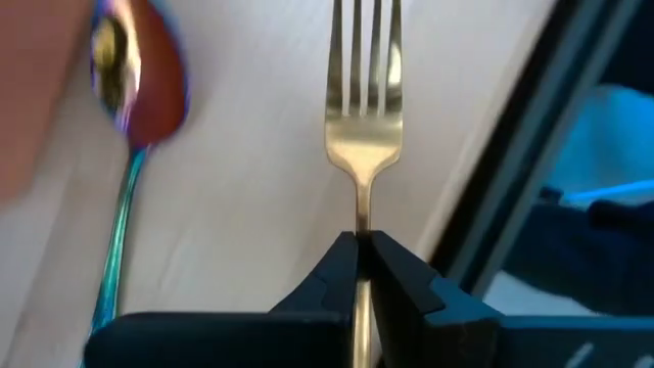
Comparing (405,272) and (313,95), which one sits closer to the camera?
(405,272)

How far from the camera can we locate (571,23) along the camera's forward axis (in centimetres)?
12.3

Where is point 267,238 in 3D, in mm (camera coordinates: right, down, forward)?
(-26, 21, 135)

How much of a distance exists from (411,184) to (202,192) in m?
0.083

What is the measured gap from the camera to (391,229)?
0.136m

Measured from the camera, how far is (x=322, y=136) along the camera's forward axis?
0.130m

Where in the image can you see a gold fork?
[363,92]

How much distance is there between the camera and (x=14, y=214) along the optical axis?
13.0 cm

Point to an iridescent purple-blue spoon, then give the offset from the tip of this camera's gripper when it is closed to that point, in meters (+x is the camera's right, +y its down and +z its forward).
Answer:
[133,102], offset (-0.079, -0.049, 0.006)

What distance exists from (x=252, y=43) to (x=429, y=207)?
0.309 ft

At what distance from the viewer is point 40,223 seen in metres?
0.130

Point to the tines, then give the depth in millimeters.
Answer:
(357,61), 107 millimeters

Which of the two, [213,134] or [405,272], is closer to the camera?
[405,272]

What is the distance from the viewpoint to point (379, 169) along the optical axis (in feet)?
0.349

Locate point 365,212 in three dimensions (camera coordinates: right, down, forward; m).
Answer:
(0.011, 0.008, 0.107)

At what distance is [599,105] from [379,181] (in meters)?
0.092

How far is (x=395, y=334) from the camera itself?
0.074 meters

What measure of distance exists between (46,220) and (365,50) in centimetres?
14.0

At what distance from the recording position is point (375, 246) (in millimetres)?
93

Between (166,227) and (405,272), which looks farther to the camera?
(166,227)
